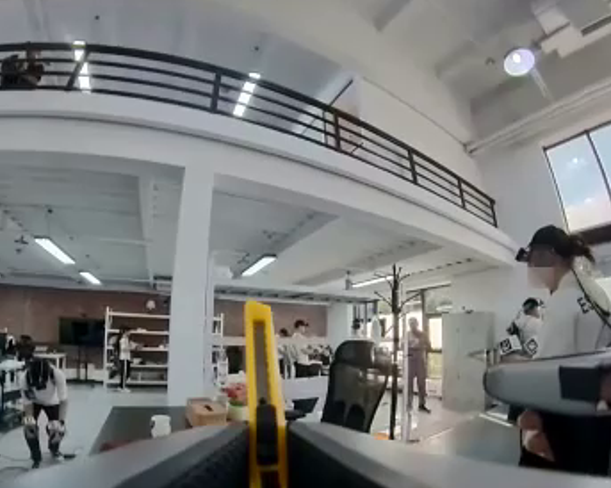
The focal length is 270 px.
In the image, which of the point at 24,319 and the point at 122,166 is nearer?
the point at 122,166

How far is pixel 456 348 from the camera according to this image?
4.532 meters

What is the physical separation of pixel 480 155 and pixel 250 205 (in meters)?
5.131

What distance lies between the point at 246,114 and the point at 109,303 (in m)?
4.318

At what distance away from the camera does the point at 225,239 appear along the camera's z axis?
143.56 inches

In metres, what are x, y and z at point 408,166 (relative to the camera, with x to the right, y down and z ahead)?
(1.330, -1.016, 3.455)

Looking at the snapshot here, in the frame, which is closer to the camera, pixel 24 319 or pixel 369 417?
pixel 369 417

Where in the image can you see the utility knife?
(262,414)

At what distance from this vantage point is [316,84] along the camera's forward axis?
4326mm

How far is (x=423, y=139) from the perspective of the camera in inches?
165.35

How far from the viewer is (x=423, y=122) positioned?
4.379 m

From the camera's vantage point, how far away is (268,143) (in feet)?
6.557

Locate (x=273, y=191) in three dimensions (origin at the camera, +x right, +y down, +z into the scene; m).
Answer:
(-0.243, -0.412, 2.097)

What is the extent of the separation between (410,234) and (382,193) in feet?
2.134

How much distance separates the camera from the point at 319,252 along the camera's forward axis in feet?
14.001

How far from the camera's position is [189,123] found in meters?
1.716

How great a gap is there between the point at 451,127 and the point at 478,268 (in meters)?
2.595

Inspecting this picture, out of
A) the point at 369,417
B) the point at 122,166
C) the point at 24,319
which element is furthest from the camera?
the point at 24,319
